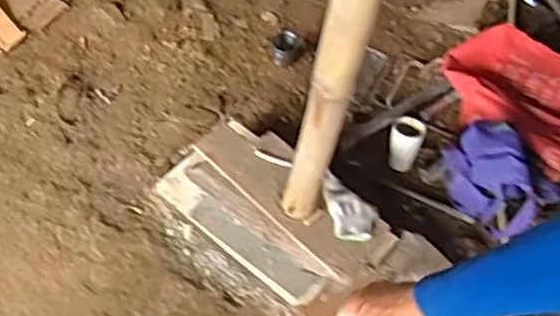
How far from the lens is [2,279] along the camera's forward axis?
1361 millimetres

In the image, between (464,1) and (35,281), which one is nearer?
(35,281)

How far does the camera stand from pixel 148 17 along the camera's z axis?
6.333 ft

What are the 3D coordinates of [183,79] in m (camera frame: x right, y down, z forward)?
(-0.273, -0.220, 1.818)

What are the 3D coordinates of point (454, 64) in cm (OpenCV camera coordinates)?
(47.6, -26.1, 186.2)

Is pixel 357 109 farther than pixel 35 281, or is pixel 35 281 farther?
pixel 357 109

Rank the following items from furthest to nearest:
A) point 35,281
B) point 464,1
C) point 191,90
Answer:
point 464,1, point 191,90, point 35,281

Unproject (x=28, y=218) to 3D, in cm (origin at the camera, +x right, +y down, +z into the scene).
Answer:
(-56.9, 13.6, 145.8)

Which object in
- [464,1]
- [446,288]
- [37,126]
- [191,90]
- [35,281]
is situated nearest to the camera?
[446,288]

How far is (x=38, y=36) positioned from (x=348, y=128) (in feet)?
3.004

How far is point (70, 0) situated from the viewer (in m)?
1.932

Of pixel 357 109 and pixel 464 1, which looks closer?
pixel 357 109

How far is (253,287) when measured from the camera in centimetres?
143.5

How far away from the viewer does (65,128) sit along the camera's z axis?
1.645 meters

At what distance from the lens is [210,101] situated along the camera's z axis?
1766 millimetres

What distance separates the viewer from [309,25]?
6.832 feet

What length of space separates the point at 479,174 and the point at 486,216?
0.366 feet

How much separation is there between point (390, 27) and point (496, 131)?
65.3 cm

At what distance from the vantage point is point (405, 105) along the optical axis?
187.9cm

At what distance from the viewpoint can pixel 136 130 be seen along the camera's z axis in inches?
66.03

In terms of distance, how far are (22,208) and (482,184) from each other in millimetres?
1063

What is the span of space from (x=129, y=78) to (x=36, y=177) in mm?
406

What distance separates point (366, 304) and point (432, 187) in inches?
40.70
